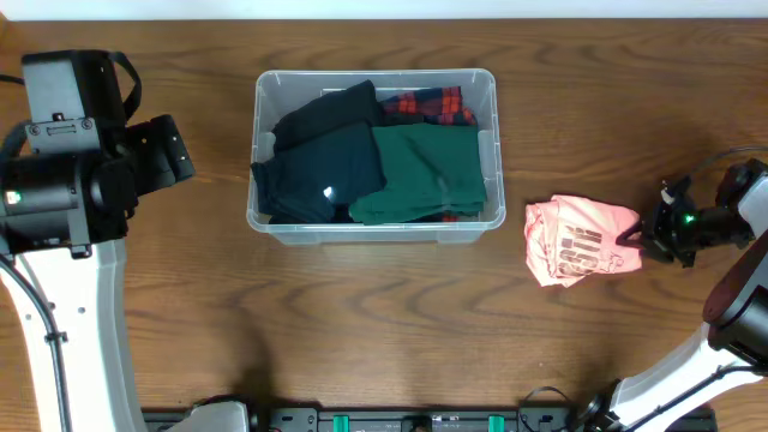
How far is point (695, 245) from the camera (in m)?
0.786
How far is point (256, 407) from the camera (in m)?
0.716
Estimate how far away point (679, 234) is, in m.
0.794
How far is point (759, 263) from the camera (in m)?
0.497
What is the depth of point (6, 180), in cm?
35.2
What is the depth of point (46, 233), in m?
0.352
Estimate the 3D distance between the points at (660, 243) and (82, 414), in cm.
76.3
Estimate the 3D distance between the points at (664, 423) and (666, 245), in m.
0.280
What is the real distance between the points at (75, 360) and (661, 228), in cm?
76.7
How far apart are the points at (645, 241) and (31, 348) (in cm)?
77.9
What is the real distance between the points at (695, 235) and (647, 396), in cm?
27.3
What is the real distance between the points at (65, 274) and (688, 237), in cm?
77.3
